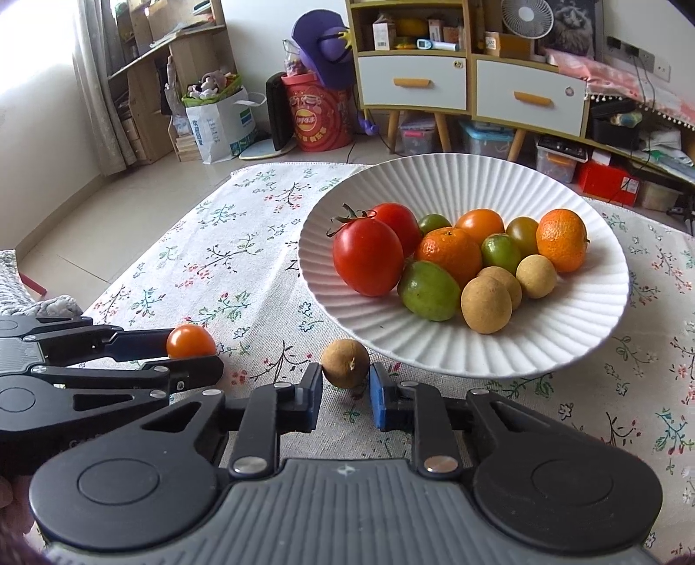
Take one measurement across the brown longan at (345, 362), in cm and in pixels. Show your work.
Actual size ≈ 2.2 cm
Edge pixels: (345, 339), (345, 389)
Size in pixels = 389 - 339 = 50 px
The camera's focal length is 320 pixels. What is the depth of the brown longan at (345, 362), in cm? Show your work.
Depth = focal length × actual size / size in pixels = 320 × 2.2 / 50 = 14.1 cm
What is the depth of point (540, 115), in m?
0.747
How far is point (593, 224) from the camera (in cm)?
16.9
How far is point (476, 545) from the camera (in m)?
0.035
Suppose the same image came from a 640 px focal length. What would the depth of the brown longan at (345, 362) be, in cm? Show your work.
Depth = focal length × actual size / size in pixels = 640 × 2.2 / 50 = 28.2 cm
